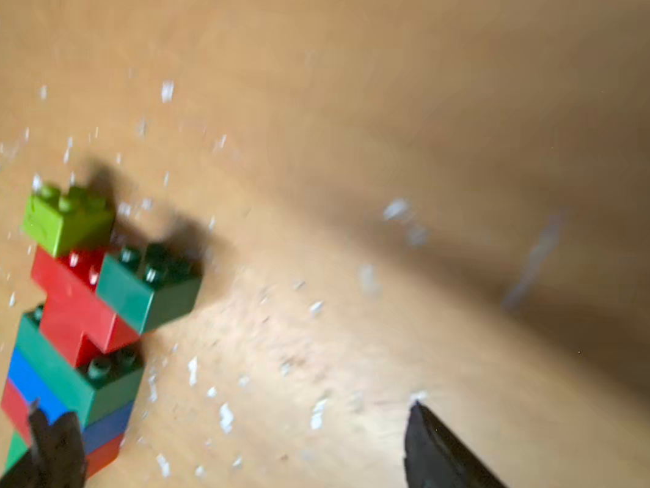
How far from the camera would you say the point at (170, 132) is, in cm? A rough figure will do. 18 cm.
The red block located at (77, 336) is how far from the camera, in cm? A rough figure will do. 17 cm.
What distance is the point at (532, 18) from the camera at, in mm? 125 mm.
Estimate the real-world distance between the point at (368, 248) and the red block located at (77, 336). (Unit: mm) 134 mm.
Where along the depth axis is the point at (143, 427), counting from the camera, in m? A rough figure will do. 0.20 m.
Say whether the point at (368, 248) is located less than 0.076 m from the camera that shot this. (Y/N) N.
